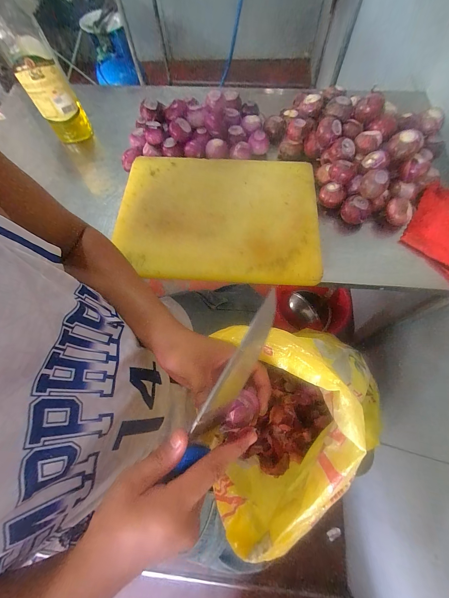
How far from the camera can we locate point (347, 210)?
48.6 cm

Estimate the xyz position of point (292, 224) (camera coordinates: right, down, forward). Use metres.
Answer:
(0.133, -0.144, 0.475)

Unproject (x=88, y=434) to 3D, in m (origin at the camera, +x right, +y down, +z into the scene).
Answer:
(-0.136, 0.137, 0.238)

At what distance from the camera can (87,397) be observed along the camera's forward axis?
0.825ft

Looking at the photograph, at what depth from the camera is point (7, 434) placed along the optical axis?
18.4cm

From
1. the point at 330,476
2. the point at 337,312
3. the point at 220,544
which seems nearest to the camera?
the point at 330,476

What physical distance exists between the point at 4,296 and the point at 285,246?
400 millimetres

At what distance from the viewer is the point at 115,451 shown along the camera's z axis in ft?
0.91

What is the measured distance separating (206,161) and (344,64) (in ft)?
3.84

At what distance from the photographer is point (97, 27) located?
4.785ft

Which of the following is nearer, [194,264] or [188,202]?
[194,264]

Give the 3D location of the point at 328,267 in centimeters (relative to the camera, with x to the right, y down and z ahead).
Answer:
(20.3, -5.9, 46.9)

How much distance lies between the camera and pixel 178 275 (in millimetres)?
452

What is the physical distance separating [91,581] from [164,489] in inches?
3.66

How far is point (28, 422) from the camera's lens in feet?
0.65

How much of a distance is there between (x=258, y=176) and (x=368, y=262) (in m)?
0.29

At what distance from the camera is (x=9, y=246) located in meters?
0.20

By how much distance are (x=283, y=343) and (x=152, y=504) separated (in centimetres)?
20.5

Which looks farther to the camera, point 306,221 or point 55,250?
point 306,221

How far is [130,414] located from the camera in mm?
297

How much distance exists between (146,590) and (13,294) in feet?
4.54

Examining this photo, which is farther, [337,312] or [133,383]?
[337,312]

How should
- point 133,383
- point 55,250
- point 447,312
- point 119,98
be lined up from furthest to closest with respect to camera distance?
point 119,98
point 447,312
point 133,383
point 55,250
